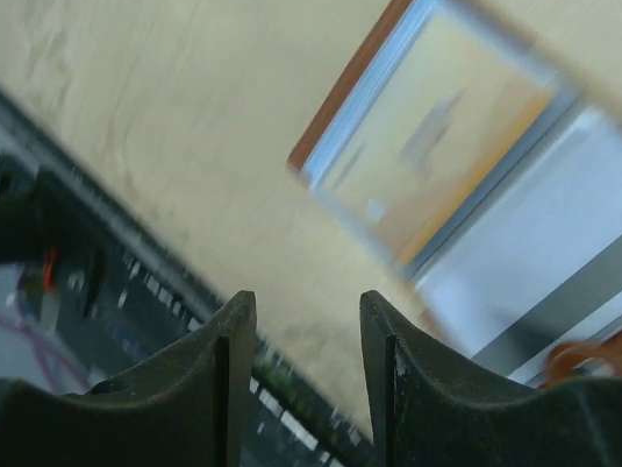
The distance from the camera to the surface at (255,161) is 25cm.
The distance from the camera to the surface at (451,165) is 18cm.
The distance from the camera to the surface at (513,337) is 16cm.
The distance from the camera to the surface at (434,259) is 18cm.
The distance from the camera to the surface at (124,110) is 33cm.
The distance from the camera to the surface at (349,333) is 23cm.
